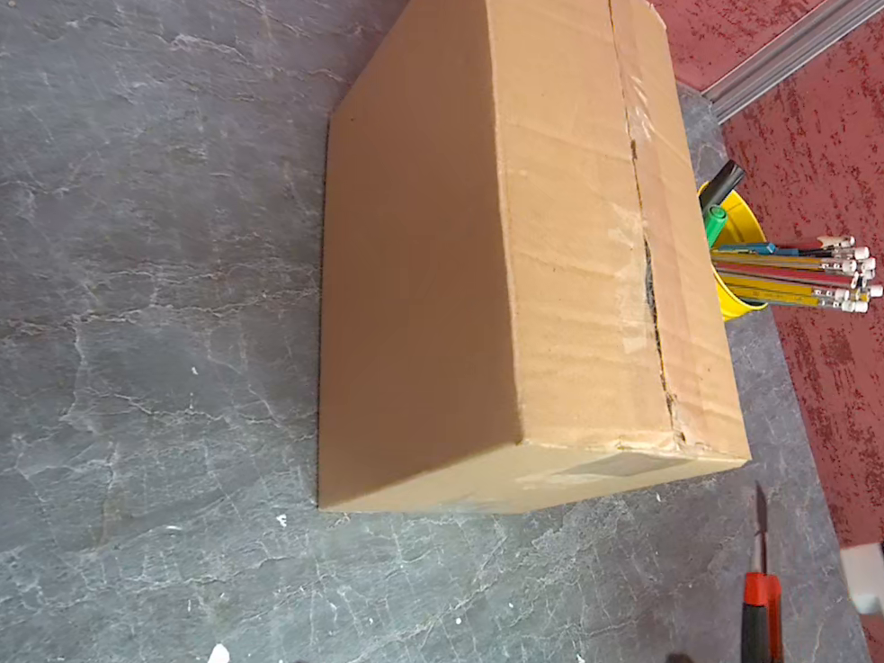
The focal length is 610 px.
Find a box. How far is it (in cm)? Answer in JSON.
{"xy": [527, 377], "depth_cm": 19.7}
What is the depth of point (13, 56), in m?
0.289
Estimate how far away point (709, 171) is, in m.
0.699
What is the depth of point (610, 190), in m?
0.245
